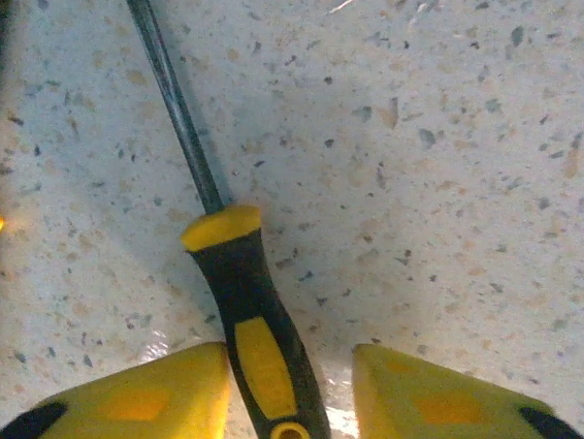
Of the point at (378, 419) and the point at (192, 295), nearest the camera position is the point at (378, 419).
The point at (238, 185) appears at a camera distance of nine centimetres.
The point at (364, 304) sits nine centimetres from the camera.
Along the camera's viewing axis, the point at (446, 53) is eight centimetres out.
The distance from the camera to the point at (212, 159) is nine centimetres.
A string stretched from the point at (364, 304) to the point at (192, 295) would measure four centimetres.
